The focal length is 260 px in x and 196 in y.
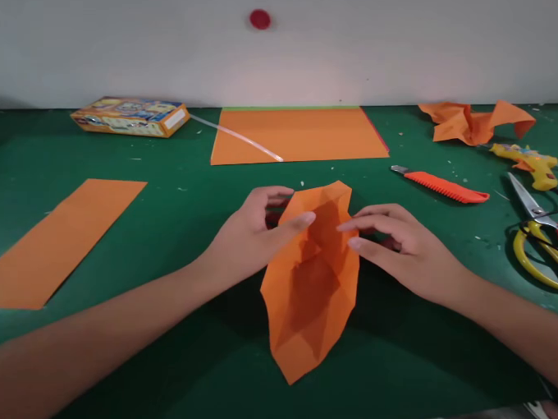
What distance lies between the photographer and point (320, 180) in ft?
1.285

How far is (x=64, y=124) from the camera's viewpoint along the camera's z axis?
0.533m

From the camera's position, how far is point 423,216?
0.335 metres

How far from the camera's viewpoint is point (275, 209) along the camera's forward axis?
326 mm

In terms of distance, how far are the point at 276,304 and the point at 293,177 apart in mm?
228

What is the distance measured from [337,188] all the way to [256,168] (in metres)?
0.138

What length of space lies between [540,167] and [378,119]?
302 mm

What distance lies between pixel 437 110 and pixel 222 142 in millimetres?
452

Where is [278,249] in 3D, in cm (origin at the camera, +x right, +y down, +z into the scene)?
(0.1, 4.8, 25.3)

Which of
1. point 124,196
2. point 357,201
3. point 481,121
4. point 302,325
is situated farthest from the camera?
point 481,121

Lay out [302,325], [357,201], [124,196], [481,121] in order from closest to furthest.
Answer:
[302,325] < [357,201] < [124,196] < [481,121]

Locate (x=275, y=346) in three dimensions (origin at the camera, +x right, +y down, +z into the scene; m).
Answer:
(0.000, 0.158, 0.253)

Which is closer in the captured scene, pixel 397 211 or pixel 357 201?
pixel 397 211

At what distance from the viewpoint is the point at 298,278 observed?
0.963 feet

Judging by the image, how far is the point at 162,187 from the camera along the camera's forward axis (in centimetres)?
40.2

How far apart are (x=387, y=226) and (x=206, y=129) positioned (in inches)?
16.21

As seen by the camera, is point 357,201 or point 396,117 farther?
point 396,117

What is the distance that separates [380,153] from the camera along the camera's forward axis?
0.425 meters

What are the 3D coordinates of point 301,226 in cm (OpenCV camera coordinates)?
(2.3, 2.1, 25.9)

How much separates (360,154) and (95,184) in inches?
15.72

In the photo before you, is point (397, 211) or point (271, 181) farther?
point (271, 181)

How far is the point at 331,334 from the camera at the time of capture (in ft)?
0.824

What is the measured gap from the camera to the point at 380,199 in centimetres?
35.7
